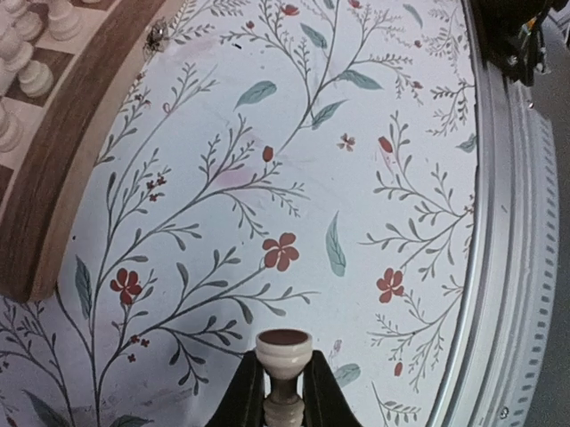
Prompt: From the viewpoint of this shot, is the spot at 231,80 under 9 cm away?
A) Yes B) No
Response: B

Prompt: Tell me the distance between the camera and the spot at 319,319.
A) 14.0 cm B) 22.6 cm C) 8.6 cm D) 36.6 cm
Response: A

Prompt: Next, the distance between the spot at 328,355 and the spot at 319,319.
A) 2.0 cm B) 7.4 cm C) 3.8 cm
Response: A

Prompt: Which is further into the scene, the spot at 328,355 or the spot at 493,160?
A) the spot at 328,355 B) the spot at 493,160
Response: B

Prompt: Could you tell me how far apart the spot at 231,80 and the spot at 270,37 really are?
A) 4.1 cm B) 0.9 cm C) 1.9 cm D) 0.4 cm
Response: A

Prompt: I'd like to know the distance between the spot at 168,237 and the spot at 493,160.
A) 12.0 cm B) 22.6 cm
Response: B

